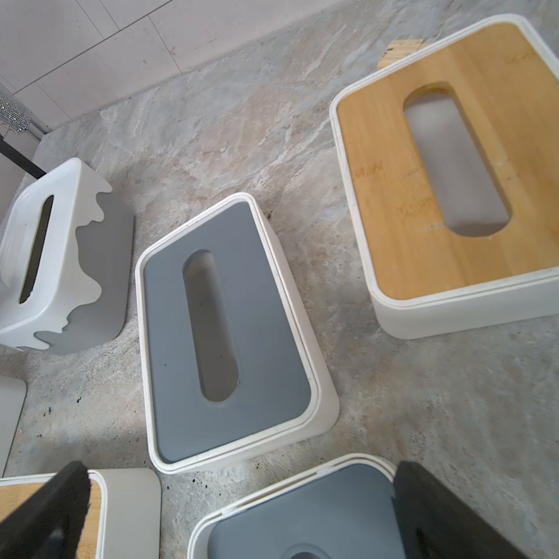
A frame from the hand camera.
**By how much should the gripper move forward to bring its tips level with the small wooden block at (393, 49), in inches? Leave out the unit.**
12.9

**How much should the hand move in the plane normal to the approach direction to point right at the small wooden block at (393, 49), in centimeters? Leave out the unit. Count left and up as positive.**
-15.2, 15.5

